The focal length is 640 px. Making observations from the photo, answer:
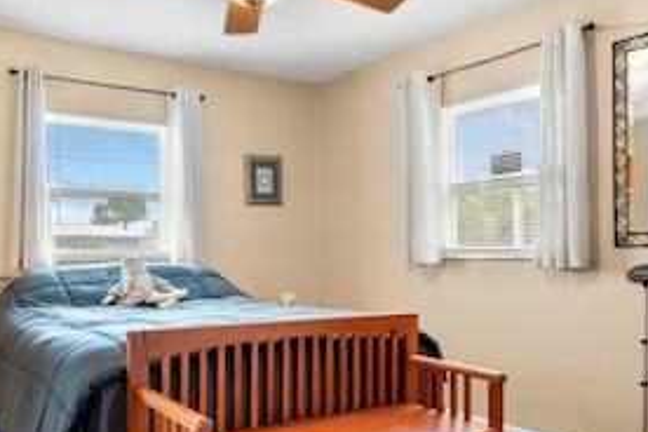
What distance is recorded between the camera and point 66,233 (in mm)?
4080

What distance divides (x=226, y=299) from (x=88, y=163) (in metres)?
1.31

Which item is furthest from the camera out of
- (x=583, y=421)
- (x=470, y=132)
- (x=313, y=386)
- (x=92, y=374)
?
(x=470, y=132)

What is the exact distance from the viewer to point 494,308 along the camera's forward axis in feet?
12.7

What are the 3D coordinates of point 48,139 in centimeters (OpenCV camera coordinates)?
(-180, -49, 403)

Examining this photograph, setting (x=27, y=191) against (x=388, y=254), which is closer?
(x=27, y=191)

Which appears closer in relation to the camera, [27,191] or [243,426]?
[243,426]

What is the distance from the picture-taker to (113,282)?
12.6 feet

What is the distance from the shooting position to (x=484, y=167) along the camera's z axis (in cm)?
405

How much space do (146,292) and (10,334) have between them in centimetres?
88

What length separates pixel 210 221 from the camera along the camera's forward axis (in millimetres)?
4668

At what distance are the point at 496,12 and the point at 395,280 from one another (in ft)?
6.03

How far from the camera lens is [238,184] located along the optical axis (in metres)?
4.84

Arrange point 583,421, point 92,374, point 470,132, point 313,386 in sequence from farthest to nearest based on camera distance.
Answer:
1. point 470,132
2. point 583,421
3. point 313,386
4. point 92,374

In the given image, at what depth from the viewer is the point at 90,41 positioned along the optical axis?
163 inches

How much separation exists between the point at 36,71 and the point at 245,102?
158 centimetres

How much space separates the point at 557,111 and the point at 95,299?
2.80 metres

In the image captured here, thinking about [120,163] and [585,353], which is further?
[120,163]

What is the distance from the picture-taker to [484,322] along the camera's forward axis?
154 inches

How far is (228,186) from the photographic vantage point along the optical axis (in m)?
4.80

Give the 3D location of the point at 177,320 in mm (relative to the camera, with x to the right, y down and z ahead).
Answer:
(-727, 518, 3049)

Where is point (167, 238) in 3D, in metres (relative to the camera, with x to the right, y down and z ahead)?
(-1.12, 0.17, 4.43)

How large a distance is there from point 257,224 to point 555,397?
245cm
